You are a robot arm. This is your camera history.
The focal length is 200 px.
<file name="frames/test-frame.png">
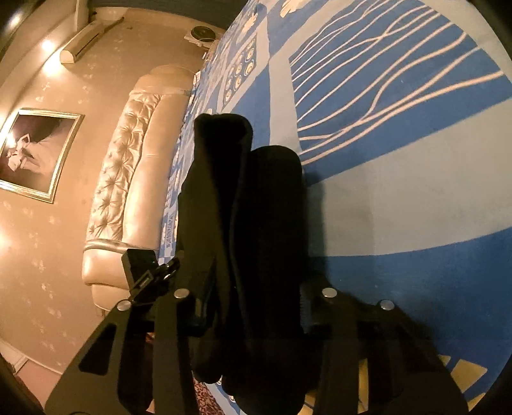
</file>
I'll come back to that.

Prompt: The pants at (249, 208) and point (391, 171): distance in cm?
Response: 7cm

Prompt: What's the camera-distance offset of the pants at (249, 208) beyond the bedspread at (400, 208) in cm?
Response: 3cm

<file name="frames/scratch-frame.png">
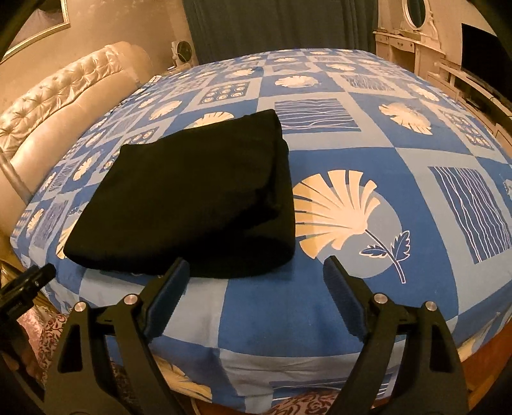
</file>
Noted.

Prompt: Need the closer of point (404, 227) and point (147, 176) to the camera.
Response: point (404, 227)

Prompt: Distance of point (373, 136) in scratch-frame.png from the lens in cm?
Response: 24cm

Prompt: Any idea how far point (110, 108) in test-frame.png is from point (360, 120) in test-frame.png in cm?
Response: 190cm

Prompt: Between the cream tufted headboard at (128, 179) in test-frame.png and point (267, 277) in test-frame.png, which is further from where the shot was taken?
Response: the cream tufted headboard at (128, 179) in test-frame.png

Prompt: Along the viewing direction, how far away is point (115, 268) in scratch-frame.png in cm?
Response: 16cm

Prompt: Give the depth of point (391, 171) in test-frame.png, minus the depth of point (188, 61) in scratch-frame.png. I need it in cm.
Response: -178cm

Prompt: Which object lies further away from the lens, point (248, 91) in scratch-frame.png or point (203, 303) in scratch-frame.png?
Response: point (248, 91) in scratch-frame.png

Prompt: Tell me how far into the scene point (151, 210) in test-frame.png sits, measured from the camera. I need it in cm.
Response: 100cm

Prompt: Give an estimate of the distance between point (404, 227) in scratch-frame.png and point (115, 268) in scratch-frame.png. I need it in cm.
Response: 29cm

